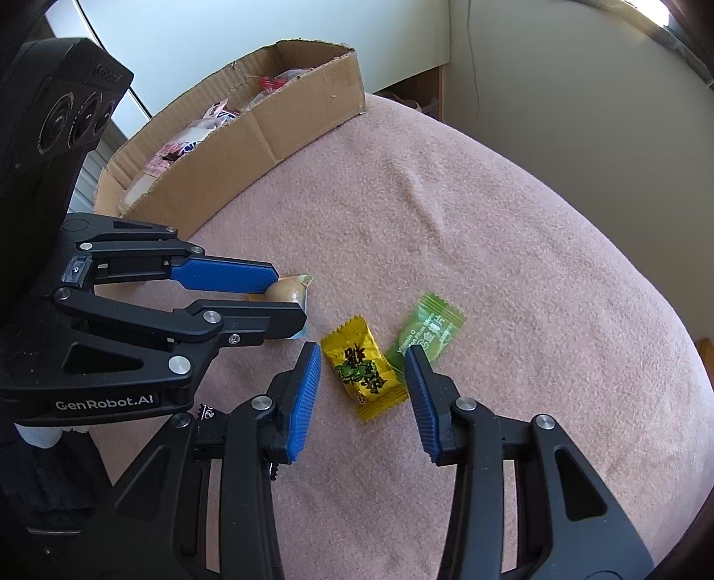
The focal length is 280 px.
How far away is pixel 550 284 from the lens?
12.8 centimetres

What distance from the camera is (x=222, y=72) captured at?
22.2cm

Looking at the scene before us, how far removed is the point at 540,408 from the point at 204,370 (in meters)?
0.148

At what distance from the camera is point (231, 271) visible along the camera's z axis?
0.132 m

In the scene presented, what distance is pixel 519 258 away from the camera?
0.137 meters

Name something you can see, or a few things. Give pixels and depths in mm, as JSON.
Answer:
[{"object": "green translucent candy wrapper", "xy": [428, 330], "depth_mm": 126}]

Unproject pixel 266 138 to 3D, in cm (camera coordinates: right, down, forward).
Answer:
(-6.7, -10.5, 17.3)

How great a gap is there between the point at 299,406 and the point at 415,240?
11.0 centimetres

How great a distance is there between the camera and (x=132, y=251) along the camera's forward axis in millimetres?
98

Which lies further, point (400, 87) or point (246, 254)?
point (400, 87)

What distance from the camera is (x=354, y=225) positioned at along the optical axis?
0.538 ft

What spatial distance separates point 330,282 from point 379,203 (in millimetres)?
59

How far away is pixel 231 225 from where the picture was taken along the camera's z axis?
18.4cm

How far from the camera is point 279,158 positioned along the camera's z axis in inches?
7.73

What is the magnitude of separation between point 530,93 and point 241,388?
2.107ft

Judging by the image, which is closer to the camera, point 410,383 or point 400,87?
point 410,383

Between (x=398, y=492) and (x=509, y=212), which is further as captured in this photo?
(x=509, y=212)

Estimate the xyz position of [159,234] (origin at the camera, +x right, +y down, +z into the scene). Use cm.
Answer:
(-10.9, -2.6, 12.1)
